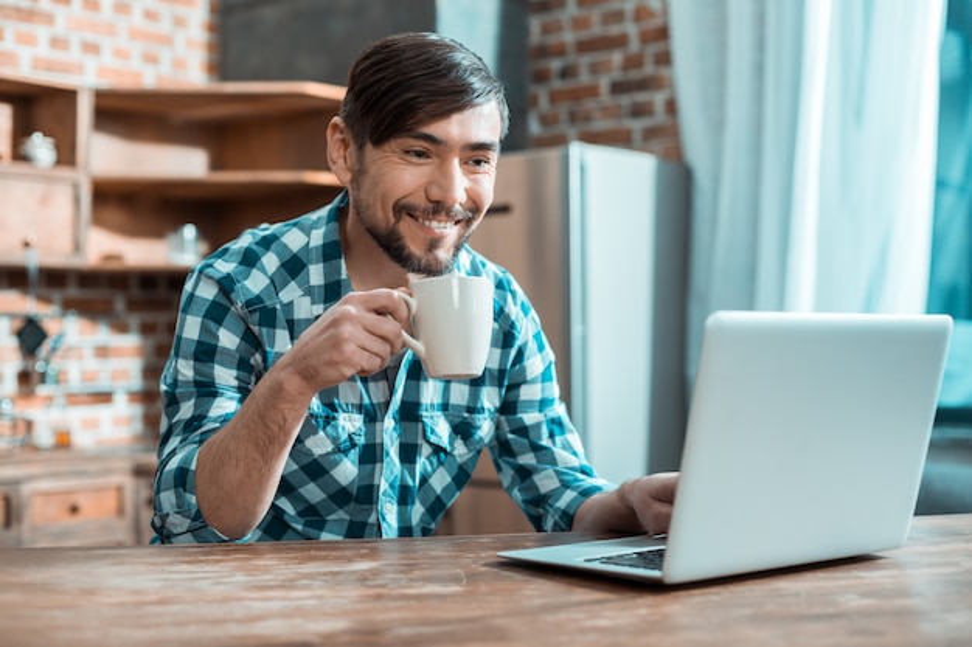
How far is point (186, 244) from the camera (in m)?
4.164
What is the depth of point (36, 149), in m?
3.775
